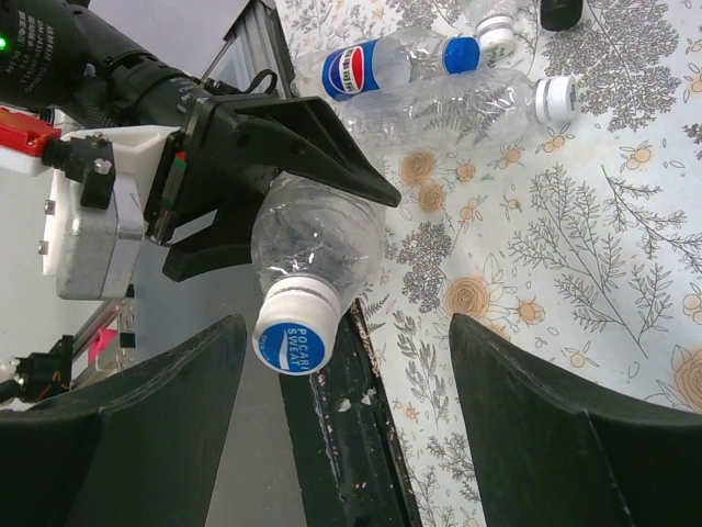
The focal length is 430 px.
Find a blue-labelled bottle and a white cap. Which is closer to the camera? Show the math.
Blue-labelled bottle: pixel (368, 68), depth ≈ 42.4 cm
White cap: pixel (557, 98), depth ≈ 29.9 cm
Depths: 29.9 < 42.4
Answer: white cap
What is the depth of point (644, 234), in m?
0.29
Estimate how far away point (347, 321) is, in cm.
45.8
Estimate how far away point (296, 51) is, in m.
0.63
